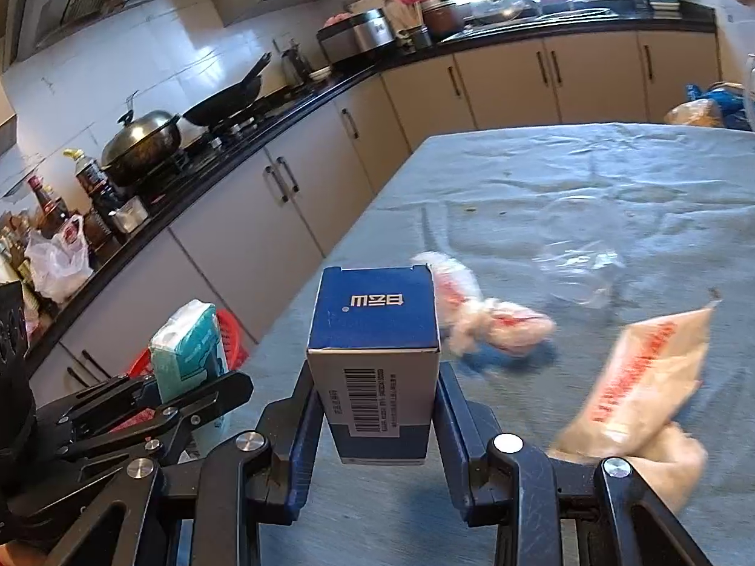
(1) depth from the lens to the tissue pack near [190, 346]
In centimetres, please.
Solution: 15.9 cm
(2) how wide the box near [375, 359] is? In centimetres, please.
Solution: 3.4 cm
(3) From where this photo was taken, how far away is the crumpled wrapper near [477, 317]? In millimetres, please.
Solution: 229 mm
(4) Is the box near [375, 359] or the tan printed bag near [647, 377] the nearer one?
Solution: the box
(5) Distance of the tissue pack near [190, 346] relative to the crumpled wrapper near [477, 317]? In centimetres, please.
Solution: 16.8 cm
